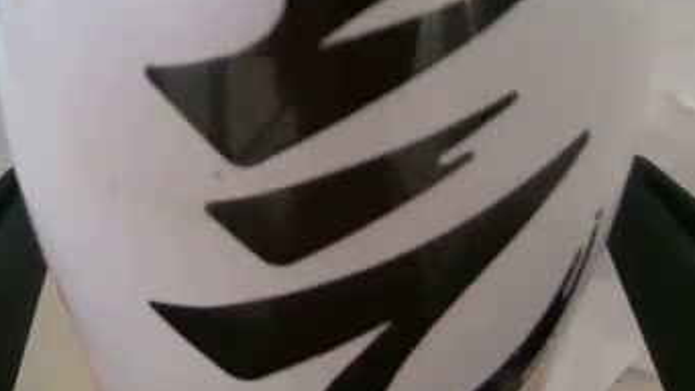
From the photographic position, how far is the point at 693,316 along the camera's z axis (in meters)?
0.09

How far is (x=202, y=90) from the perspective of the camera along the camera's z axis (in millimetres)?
55

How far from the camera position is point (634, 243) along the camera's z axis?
107 millimetres

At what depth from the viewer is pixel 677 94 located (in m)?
0.15

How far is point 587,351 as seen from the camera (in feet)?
0.73

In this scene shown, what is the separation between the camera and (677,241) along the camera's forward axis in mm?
99

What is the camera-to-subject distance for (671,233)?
0.328 feet

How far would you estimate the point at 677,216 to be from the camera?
0.10 m

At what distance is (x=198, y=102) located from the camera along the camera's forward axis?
55mm
